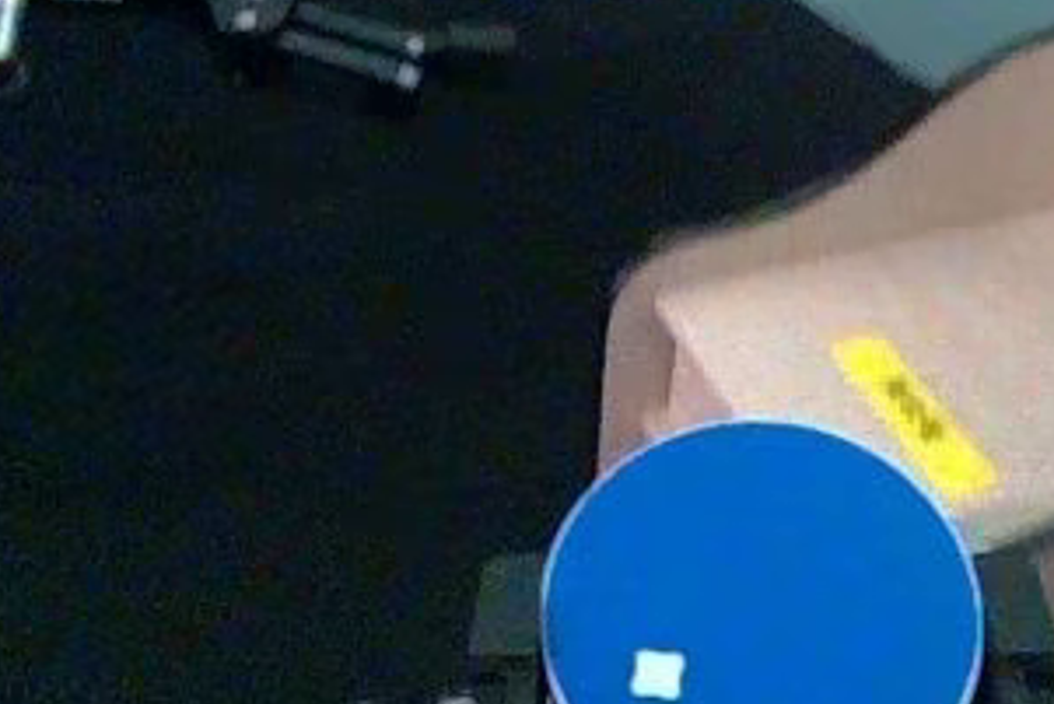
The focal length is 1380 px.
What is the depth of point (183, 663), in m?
0.33
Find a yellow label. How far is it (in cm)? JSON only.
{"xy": [933, 443], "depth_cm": 29.6}
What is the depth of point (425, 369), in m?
0.42
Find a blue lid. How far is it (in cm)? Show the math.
Position in the image: (761, 611)
Edges: (544, 623), (978, 623)
Apparent size = 978 − 544 = 434 px
Actual size ≈ 4.5 cm
Depth = focal length × actual size ÷ apparent size = 1380 × 4.5 ÷ 434 = 14.3 cm
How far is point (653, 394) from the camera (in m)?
0.34
